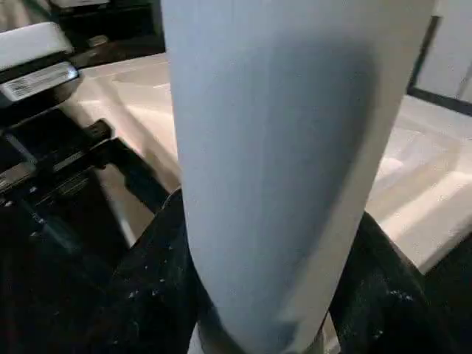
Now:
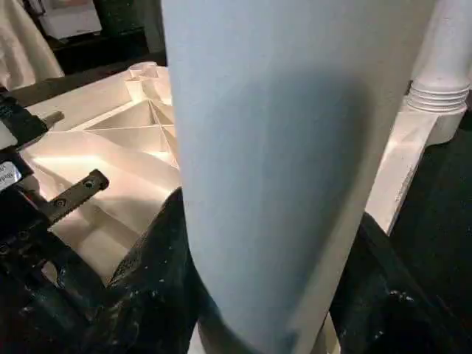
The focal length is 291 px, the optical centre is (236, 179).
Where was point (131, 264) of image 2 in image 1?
on the gripper
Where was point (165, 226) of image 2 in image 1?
on the gripper
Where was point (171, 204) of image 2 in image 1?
on the gripper
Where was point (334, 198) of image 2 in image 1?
on the gripper
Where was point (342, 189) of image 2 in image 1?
on the gripper
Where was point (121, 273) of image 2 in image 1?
on the gripper
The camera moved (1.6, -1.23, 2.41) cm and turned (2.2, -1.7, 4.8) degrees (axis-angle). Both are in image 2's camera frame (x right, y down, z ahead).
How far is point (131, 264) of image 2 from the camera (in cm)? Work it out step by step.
In image 1: it moves with the camera, so can't triangulate
Depth by eye ≈ 6.2 cm
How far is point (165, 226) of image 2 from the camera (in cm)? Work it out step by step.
In image 1: it moves with the camera, so can't triangulate
Depth by eye ≈ 7.0 cm
